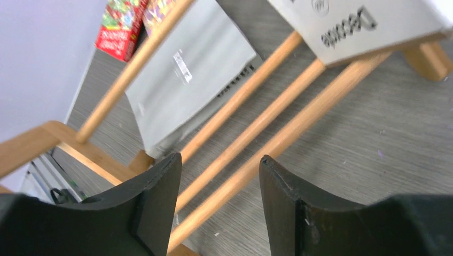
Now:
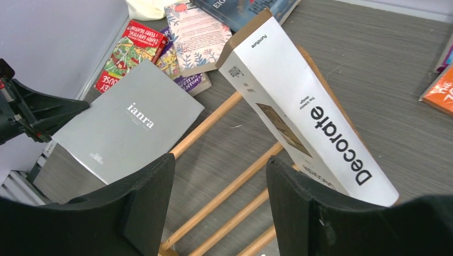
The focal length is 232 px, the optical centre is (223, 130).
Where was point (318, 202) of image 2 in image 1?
on the gripper
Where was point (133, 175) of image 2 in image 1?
on the gripper
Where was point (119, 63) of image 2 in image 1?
[113, 12]
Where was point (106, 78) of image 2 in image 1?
[103, 33]
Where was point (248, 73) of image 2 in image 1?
out of view
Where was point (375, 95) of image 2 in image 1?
out of view
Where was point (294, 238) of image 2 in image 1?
on the gripper
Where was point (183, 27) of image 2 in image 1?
out of view
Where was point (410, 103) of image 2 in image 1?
out of view
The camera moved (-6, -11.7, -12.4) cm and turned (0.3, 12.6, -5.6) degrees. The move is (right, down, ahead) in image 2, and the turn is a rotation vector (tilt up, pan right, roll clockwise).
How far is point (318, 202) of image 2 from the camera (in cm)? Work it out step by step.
In image 1: it moves with the camera, so can't triangulate
Depth ≈ 7.2 cm
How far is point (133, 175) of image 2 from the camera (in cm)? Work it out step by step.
In image 1: it moves with the camera, so can't triangulate
Depth ≈ 10.3 cm
